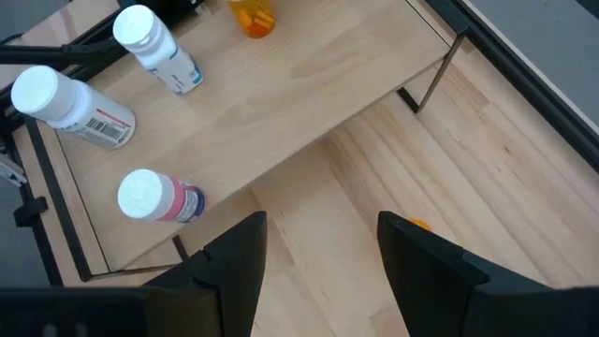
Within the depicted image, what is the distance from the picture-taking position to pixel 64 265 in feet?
1.571

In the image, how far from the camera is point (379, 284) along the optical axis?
39.2cm

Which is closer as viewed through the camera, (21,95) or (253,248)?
(253,248)

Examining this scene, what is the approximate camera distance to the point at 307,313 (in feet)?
1.308

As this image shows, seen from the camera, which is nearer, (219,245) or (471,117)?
(219,245)

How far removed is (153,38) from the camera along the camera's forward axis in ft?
0.868

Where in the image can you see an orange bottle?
(422, 224)

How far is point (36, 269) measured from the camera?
485 mm

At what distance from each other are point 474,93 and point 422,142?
10.4cm

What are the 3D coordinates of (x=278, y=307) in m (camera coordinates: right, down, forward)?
(-0.025, 0.183, 0.407)

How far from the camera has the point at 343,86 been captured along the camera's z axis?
0.306 meters

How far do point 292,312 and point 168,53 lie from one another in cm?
34.0

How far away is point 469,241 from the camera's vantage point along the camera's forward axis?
38.6 cm

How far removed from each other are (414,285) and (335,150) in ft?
1.210

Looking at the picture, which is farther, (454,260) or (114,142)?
(114,142)

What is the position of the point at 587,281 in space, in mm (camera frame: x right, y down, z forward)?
(344, 130, 355)

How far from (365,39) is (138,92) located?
0.260 m

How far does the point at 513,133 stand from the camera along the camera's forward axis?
40.6cm
